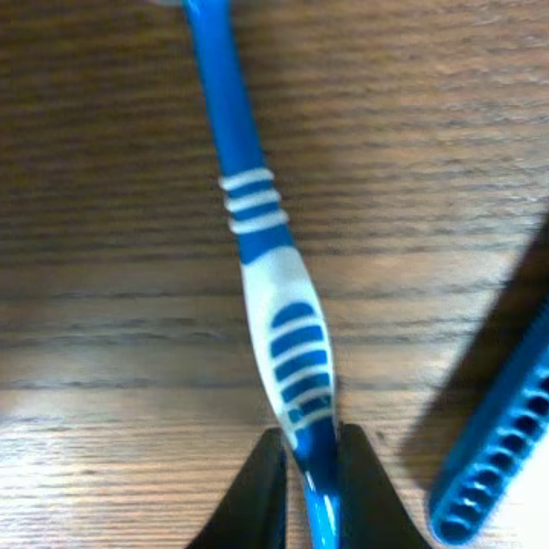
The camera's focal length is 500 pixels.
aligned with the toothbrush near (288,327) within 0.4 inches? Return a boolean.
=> false
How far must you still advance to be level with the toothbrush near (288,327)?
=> 6 millimetres more.
